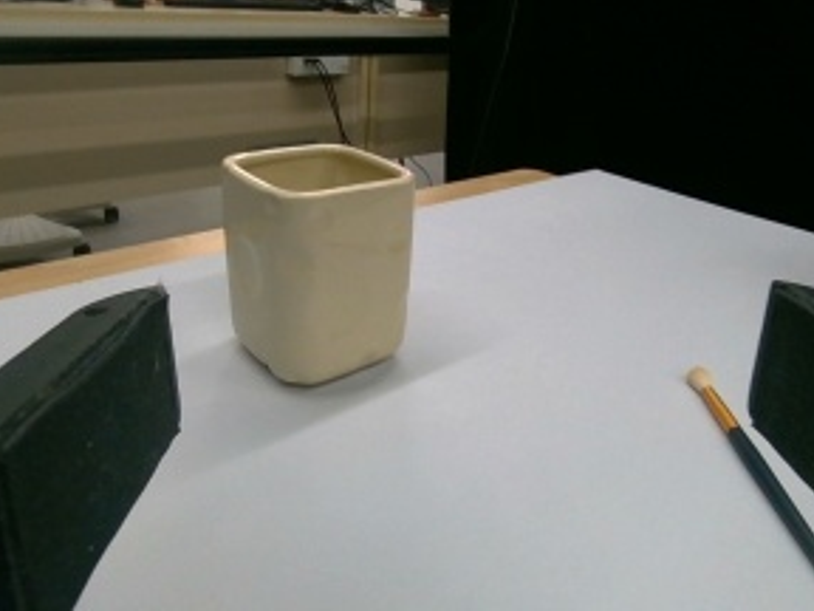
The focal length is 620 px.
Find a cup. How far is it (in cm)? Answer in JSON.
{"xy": [317, 196], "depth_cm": 27.6}
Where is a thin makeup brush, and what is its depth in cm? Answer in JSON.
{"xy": [699, 380], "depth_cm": 33.9}
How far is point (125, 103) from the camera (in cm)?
136.2
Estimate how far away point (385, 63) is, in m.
1.725
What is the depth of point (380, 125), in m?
1.807
